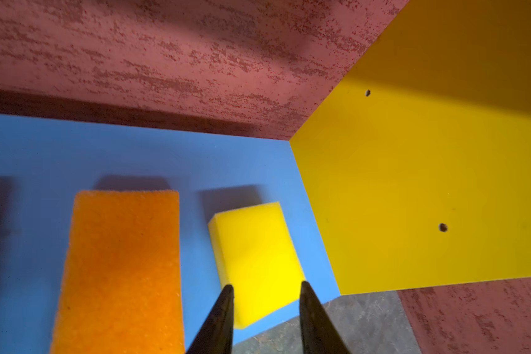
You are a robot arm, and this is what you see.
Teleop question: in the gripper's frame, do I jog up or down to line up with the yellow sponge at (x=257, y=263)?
down
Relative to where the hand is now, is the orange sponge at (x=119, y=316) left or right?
left
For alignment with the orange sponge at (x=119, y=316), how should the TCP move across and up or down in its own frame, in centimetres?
9.2 to the left / 4.6 down
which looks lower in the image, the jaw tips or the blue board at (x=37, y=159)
the jaw tips
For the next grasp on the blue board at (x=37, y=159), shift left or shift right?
left
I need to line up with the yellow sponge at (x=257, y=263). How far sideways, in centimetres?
0.6 to the left
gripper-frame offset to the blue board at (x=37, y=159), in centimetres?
17.9 to the left / 2.4 up / 9.2 forward
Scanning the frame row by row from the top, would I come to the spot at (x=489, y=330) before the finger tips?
no
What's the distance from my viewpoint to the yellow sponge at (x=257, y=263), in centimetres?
17.8
